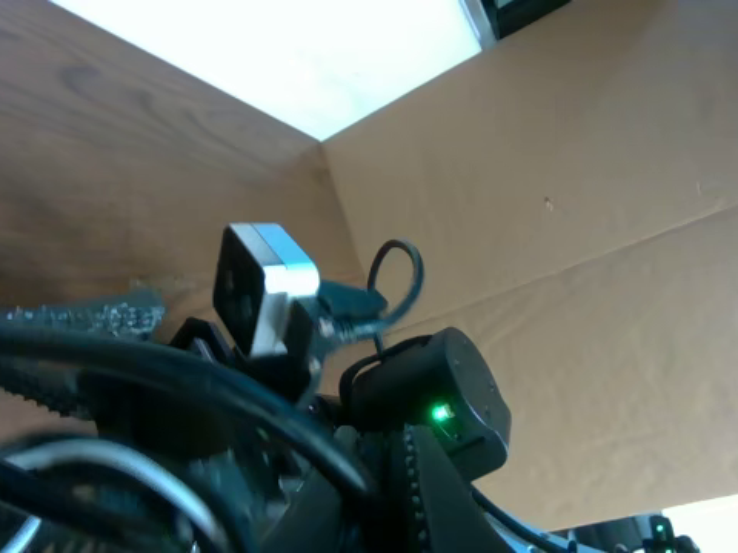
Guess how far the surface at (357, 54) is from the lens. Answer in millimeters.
I'd say 776 millimeters.
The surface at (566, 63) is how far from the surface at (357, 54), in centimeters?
About 34.6 centimeters apart.
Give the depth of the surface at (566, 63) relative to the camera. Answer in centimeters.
It's about 81.1 centimeters away.
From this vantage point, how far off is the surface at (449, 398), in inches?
Looks like 8.7 inches.
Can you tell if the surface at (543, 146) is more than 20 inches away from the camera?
yes
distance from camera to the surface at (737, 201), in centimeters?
About 71.0 centimeters from the camera.
